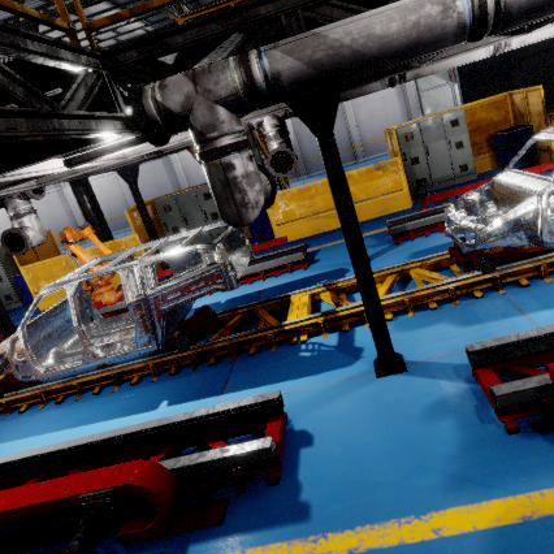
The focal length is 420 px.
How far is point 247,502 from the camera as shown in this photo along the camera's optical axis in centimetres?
393

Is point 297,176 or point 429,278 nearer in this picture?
point 429,278

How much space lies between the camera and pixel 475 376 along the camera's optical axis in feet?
13.6

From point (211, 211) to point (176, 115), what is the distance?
10.0 metres

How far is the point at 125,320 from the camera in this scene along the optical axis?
8.45m

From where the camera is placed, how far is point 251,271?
31.4ft

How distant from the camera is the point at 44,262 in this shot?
44.1 feet

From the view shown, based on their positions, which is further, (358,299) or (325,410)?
(358,299)

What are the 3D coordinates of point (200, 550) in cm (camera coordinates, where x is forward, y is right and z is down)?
(366, -59, 218)

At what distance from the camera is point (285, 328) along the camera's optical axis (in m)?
6.41

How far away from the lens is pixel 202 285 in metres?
6.05

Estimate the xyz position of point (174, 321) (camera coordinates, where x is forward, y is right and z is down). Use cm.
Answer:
(699, -162, 68)

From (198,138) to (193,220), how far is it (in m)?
10.2

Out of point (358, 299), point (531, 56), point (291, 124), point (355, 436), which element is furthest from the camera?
point (291, 124)

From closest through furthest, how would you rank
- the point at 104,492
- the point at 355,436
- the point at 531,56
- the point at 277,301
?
the point at 104,492
the point at 355,436
the point at 277,301
the point at 531,56

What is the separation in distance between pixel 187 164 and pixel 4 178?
23.8m

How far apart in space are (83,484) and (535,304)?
17.4 ft

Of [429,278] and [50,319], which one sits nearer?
[429,278]

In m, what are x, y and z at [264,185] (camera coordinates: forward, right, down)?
(4.18, -0.12, -0.95)

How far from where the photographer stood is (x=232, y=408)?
4.65m

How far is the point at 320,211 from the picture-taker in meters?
11.9

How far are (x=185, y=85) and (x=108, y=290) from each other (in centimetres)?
784

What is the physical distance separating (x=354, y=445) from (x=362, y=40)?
12.0 feet
